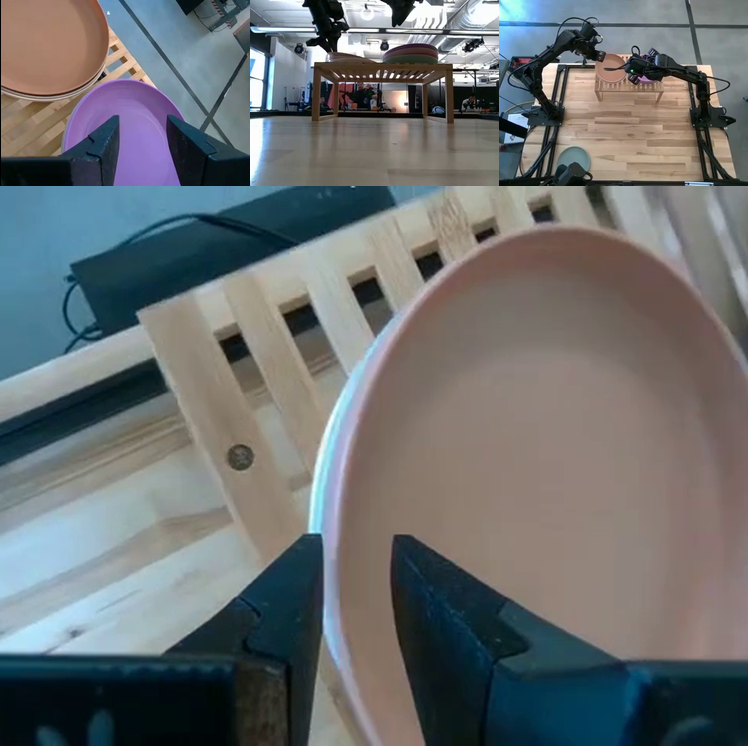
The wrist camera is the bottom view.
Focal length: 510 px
How far would my fingertips travel in a straight line to get to the peach plate at pixel (549, 466)?
Answer:
4 in
